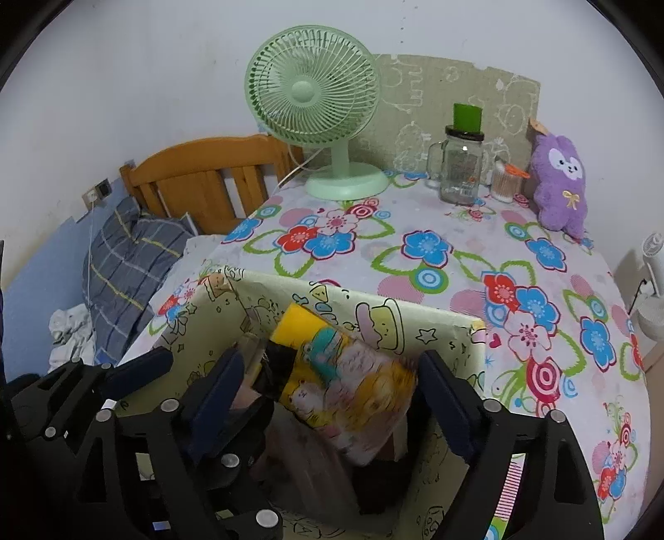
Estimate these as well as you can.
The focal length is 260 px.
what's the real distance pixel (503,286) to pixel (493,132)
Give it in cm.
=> 37
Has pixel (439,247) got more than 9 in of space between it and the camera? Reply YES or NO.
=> YES.
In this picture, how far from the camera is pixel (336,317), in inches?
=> 7
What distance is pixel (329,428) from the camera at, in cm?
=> 10
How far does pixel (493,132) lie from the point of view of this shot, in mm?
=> 392
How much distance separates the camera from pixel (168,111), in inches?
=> 23
